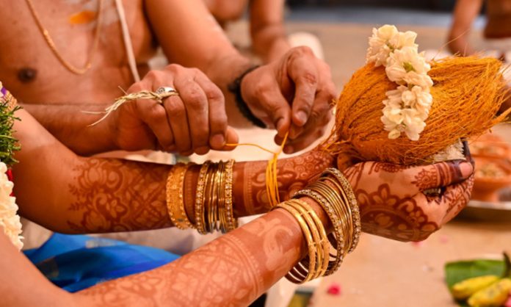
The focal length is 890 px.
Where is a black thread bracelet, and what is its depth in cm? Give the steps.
Location: (240, 100)
Endpoints: (238, 76), (255, 125)
Size in pixels = √((255 - 238)² + (125 - 76)²) = 52 px
True size ≈ 7.2 cm
Distance = focal length × true size / size in pixels = 890 × 7.2 / 52 = 123.2 cm
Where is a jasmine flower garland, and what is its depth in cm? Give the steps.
Location: (407, 78)
Endpoints: (391, 26), (413, 139)
Size in pixels = √((413 - 391)² + (139 - 26)²) = 115 px
True size ≈ 11.8 cm
Distance = focal length × true size / size in pixels = 890 × 11.8 / 115 = 91.3 cm
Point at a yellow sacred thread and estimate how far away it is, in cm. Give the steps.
Location: (269, 171)
Endpoints: (263, 147), (277, 204)
Size in pixels = √((277 - 263)² + (204 - 147)²) = 59 px
True size ≈ 6.8 cm
Distance = focal length × true size / size in pixels = 890 × 6.8 / 59 = 102.6 cm
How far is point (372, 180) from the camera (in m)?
0.920
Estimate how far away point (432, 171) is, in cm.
90.6
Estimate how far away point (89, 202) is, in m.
1.047
